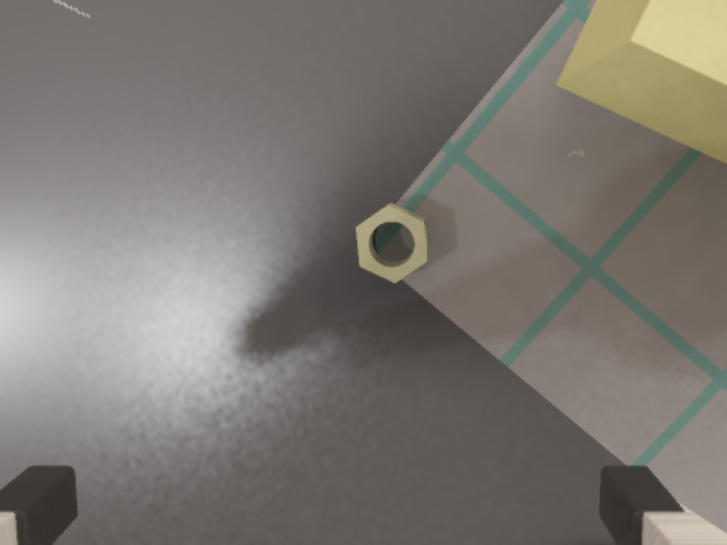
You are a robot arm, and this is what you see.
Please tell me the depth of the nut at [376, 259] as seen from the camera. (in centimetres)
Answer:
17.5 centimeters.
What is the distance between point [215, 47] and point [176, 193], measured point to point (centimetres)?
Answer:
3.7 centimeters.
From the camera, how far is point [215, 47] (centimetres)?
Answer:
17.8 centimeters.
